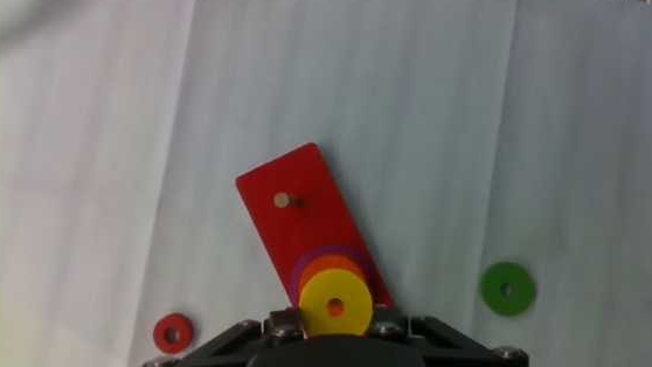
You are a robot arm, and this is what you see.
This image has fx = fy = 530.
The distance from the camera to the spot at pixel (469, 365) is thirteen centimetres.
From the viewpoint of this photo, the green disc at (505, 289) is thirty-five centimetres away.
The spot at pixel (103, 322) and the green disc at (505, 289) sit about twenty-six centimetres from each other.
